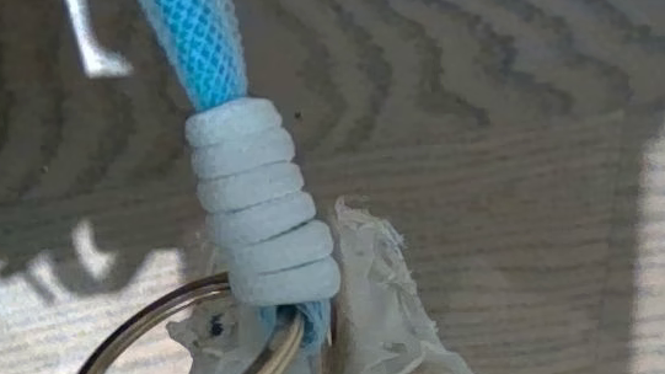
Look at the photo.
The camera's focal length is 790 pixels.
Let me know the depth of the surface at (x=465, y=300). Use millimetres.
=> Maybe 287 mm.
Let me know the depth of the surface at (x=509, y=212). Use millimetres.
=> Roughly 278 mm from the viewpoint.
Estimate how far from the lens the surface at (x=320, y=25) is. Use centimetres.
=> Close to 23.8 cm.
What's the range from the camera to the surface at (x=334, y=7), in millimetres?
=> I'd say 238 mm.
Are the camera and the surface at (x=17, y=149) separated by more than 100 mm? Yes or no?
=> yes
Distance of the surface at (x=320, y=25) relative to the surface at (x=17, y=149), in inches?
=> Around 3.7 in.
